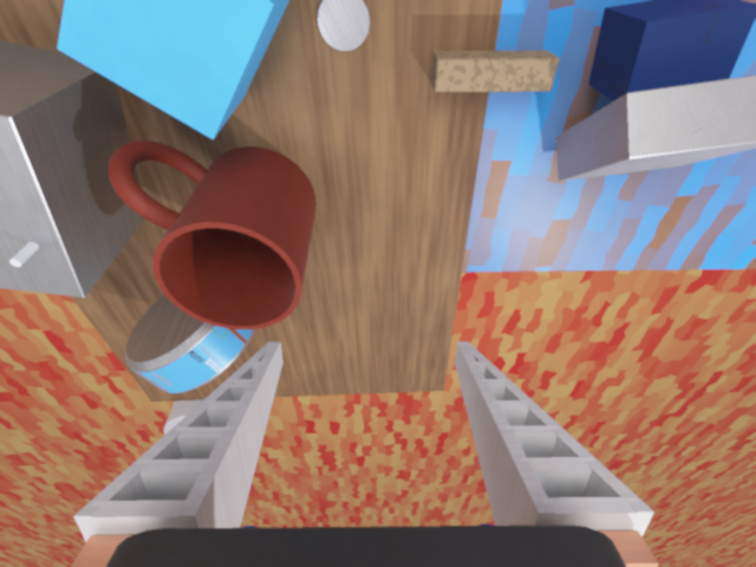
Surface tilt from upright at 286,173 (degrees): 0 deg
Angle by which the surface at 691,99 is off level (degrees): 35 deg
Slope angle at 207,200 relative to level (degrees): 90 deg
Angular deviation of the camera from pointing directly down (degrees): 42 deg
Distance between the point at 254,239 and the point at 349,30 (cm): 14.2 cm
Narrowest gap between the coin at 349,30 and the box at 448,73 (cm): 3.4 cm
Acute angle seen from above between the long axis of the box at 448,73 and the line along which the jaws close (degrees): 1 deg
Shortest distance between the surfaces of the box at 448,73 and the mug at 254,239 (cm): 9.0 cm
